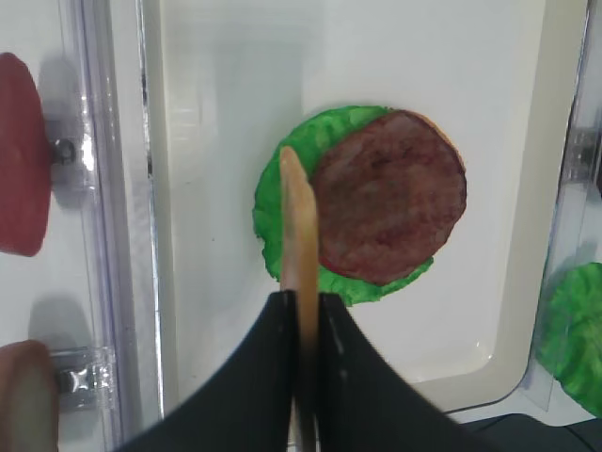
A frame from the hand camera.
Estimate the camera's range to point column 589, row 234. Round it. 34cm
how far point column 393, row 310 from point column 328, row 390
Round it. 24cm
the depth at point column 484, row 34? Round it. 28cm
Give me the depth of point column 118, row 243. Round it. 25cm
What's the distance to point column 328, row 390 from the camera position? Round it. 9cm
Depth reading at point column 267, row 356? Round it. 8cm
